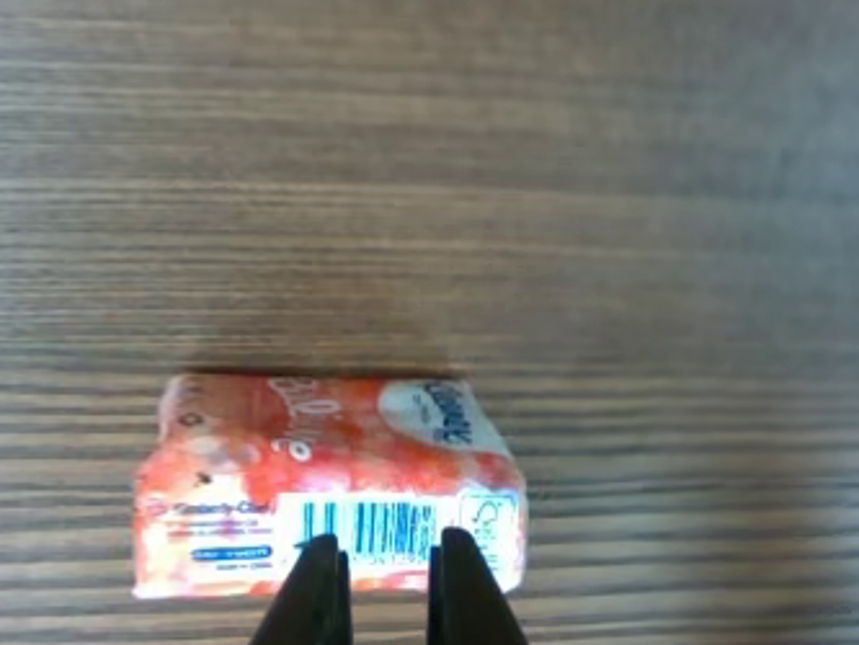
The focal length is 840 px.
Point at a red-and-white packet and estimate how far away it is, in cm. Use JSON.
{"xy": [370, 460], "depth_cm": 15.7}
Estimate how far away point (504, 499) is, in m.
0.158
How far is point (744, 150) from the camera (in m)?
0.202
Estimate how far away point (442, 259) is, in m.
0.199
